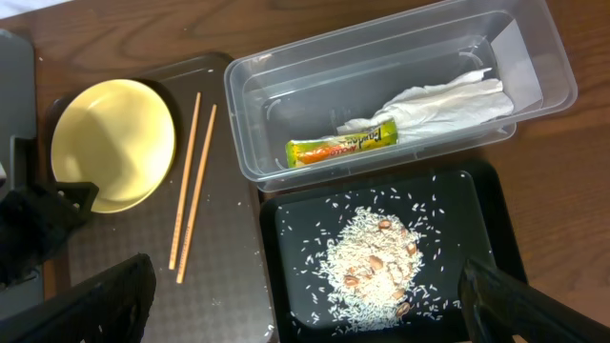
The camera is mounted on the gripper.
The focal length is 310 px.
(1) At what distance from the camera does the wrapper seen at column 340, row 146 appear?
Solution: 365 mm.
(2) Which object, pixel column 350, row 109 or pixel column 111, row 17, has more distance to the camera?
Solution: Pixel column 111, row 17.
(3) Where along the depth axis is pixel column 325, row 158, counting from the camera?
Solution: 373 mm.
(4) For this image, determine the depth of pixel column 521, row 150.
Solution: 368 mm.
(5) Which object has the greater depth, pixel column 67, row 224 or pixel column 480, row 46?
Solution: Pixel column 480, row 46.
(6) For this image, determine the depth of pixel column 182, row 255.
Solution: 404 mm.
